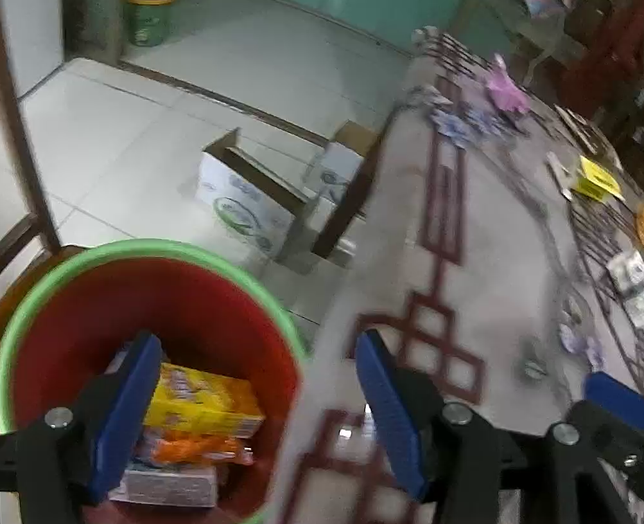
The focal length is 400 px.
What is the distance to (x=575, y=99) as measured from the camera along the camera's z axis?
40.05 inches

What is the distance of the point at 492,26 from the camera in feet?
3.39

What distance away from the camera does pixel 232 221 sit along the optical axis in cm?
113.3

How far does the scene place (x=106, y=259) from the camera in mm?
279

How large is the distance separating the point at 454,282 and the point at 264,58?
183.0cm

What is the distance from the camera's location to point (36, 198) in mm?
432

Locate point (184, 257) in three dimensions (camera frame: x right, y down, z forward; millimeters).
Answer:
(-111, -3, 307)

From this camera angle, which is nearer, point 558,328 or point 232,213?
point 558,328

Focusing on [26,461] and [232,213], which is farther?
[232,213]

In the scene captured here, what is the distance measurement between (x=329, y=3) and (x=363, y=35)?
0.32 metres

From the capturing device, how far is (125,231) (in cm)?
103.2

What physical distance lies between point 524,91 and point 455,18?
1.729 feet

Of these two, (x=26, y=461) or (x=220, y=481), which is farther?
(x=220, y=481)

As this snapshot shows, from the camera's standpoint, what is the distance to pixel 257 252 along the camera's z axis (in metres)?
1.15

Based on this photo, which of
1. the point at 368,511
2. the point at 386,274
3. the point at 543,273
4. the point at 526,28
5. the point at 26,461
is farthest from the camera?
the point at 526,28

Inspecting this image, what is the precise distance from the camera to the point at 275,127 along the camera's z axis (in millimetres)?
1492

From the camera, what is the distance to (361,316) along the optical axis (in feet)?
0.86

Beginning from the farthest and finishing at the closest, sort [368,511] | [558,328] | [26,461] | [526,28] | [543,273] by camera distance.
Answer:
[526,28], [543,273], [558,328], [368,511], [26,461]

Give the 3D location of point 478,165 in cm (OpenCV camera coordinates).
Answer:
(17.8, -10.4, 41.2)

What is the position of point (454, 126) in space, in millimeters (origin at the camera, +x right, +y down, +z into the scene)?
(164, -159, 441)

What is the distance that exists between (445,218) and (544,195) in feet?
0.70

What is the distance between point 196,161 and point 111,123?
0.37m

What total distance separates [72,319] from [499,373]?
0.34 meters
